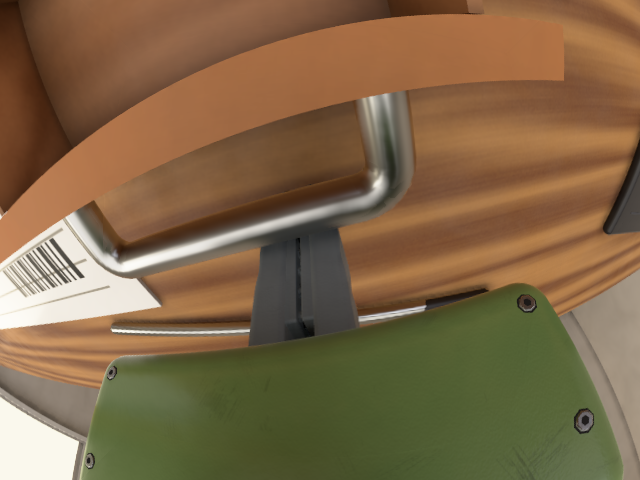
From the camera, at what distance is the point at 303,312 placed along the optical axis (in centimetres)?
7.0

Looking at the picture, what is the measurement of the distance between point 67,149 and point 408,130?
14.9cm

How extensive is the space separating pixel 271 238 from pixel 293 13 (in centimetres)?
8.1

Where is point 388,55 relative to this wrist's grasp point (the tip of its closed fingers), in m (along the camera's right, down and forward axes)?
(0.019, -0.001, -0.109)

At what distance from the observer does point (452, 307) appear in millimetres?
46

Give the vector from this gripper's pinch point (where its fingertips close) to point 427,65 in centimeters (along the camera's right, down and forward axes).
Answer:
(2.5, 0.0, -10.8)

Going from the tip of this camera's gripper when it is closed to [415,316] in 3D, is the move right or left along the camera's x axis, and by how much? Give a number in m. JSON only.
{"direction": "right", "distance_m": 0.026}

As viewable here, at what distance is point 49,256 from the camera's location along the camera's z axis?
0.154m

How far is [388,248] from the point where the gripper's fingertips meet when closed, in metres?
0.069

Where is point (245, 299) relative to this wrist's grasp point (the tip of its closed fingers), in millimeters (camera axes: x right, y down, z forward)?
(-47, 71, 54)

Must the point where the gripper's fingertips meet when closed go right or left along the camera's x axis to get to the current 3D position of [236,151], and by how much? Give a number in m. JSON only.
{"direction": "left", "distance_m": 0.033}

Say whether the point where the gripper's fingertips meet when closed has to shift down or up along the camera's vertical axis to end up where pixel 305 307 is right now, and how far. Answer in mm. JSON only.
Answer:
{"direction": "down", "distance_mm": 45}

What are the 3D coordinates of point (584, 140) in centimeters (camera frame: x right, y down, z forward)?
(18.9, -7.1, 12.4)

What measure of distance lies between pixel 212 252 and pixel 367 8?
0.104m

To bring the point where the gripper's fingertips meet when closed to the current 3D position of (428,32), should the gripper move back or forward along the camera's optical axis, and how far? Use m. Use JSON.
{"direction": "back", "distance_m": 0.112}

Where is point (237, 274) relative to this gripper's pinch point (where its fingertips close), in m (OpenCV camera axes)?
(-0.048, 0.050, 0.037)

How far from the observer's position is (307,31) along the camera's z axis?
7.9cm

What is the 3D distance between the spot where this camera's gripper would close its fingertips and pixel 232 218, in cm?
6.4

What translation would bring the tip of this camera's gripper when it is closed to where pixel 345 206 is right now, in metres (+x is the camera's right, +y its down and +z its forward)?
(0.016, 0.017, -0.062)

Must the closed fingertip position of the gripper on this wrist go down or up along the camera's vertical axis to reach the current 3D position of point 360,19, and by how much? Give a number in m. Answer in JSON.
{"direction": "up", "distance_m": 0.052}
